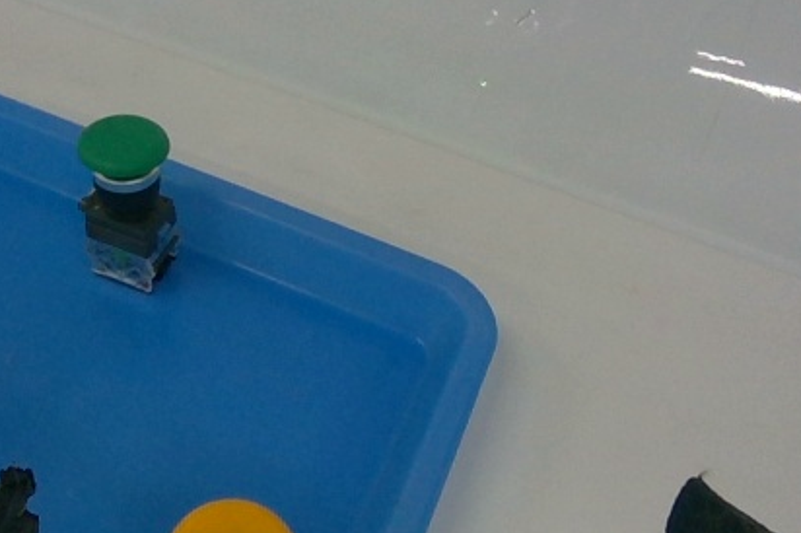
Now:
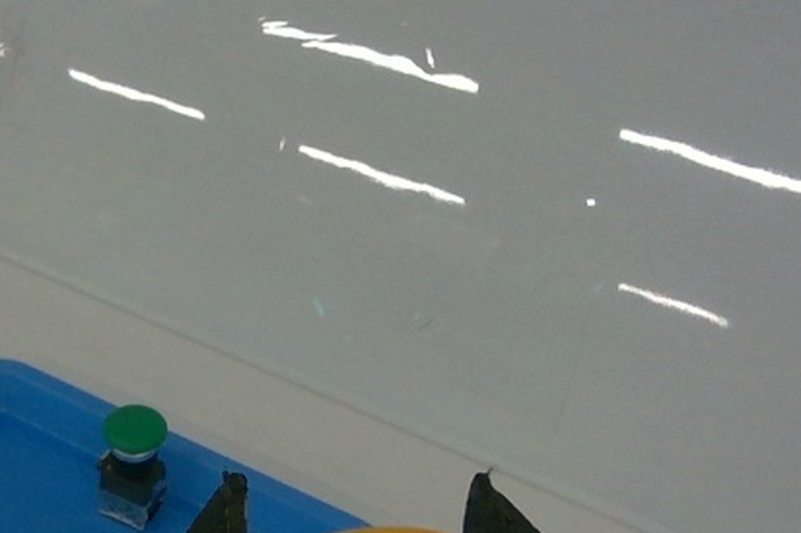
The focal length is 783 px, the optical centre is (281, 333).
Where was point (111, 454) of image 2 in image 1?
[96, 186]
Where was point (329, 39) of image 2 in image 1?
out of view
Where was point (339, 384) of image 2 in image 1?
[404, 111]
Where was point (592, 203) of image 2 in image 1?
out of view
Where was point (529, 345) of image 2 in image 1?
[671, 33]
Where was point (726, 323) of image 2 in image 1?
out of view
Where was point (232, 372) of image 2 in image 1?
[263, 102]
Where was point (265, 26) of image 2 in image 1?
out of view
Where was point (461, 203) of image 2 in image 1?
out of view
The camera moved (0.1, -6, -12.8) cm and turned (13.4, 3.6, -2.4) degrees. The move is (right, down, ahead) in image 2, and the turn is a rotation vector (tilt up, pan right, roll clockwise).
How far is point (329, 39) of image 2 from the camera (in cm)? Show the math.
Same point in image 1: out of view, so can't triangulate
Depth by eye: about 58.8 cm
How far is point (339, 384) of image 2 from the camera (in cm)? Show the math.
Same point in image 1: (404, 111)
Lens distortion: small
Corrected for the turn = (404, 111) rotated by (-13.4, -3.6, 2.4) degrees = (355, 305)
Disparity in y = 305 - 384 = -79 px
Pixels from centre = 305 - 333 = -28 px
Depth = (focal length * move down - pixels from centre * move ahead) / disparity = (783 * (-6) - (-28) * (-12.8)) / (-79) = (-4698 - 358.4) / (-79) = -5056.4 / (-79) = 64.0 cm
